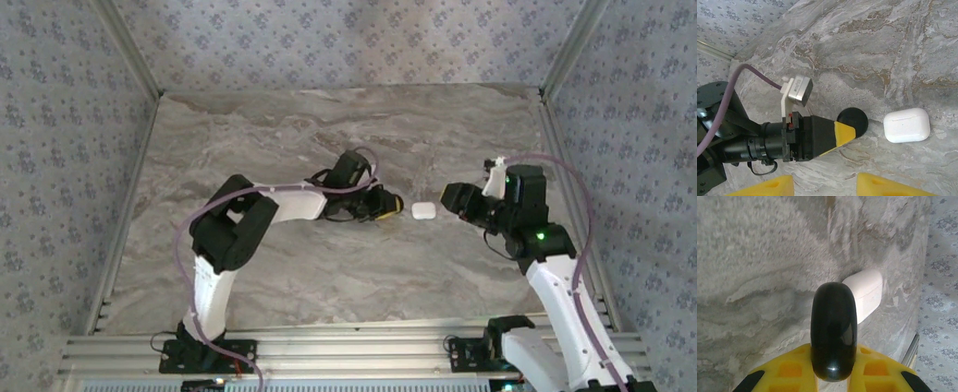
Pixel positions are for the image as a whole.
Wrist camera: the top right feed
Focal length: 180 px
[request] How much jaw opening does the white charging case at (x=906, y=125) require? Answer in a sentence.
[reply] Measured across, the white charging case at (x=906, y=125) comes to 5.8 centimeters.
